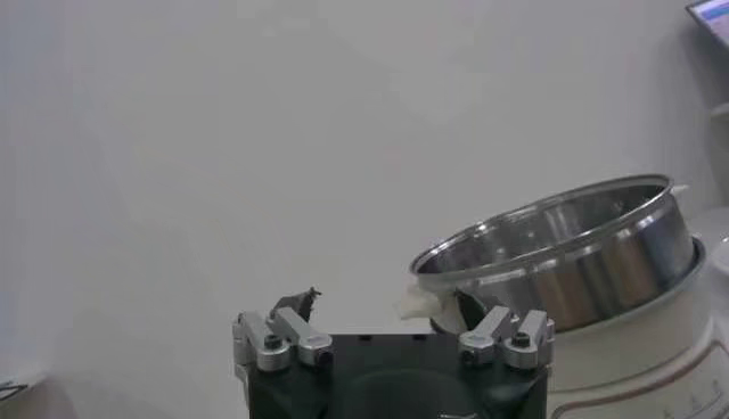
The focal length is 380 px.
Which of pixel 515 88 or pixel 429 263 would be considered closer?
pixel 429 263

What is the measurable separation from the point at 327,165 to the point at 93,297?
1.487 ft

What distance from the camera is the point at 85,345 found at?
623 millimetres

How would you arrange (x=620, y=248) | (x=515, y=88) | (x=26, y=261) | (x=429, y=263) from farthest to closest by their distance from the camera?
(x=515, y=88) > (x=26, y=261) > (x=429, y=263) > (x=620, y=248)

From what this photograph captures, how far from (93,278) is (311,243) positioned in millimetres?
367

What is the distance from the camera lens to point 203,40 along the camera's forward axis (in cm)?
64.0

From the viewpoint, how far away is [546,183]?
0.753m

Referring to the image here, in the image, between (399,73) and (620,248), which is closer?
(620,248)

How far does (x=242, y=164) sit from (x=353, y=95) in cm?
23.7

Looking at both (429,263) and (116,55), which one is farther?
(116,55)

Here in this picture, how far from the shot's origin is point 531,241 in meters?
0.544

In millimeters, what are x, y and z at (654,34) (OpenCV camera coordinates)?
(615, -376, 792)

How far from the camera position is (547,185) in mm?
753

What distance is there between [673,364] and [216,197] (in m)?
0.642

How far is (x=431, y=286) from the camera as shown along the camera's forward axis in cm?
39.1

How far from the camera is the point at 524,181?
74.6cm

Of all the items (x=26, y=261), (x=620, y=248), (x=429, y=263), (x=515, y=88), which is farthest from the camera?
(x=515, y=88)

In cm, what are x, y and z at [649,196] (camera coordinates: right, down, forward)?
(31.7, -1.6, 41.4)

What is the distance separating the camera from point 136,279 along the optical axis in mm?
633

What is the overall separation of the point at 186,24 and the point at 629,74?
2.871 feet

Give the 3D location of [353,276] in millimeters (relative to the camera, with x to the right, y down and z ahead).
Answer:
(-24, 120, 694)

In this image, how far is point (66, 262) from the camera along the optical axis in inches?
24.28

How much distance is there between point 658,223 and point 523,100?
482 mm
